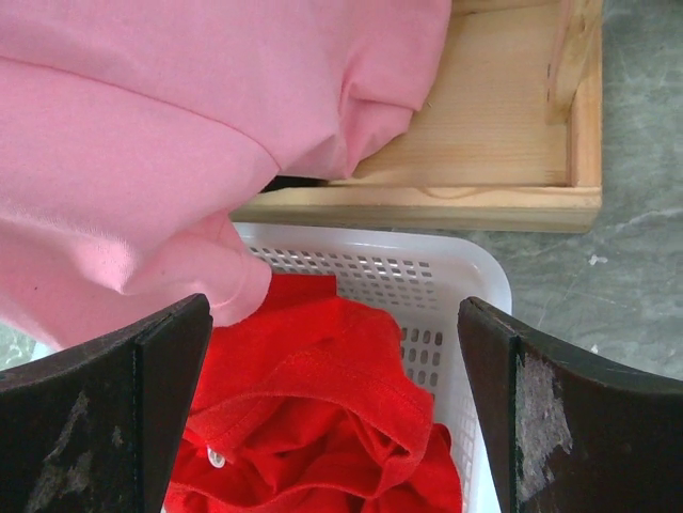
Report the depth value at pixel column 536, row 367. Give it in cm. Round it. 9 centimetres
In terms of depth, which comes first from the camera: pixel column 413, row 243 or pixel column 375, row 96? pixel column 413, row 243
Please report the distance between the lens and pixel column 219, row 369. Give it in cm. Round it. 23 centimetres
Quick one: pixel column 49, row 428 nearer the lens than pixel column 438, row 71? yep
Estimate the true distance between pixel column 259, row 351 and pixel column 413, row 243. Give it in cm. Round it. 11 centimetres
Is pixel column 259, row 351 more than 12 centimetres from where the picture was taken? yep
How much distance lies between pixel column 219, row 369 and pixel column 375, row 96, point to point (cm)? Round it. 25 centimetres
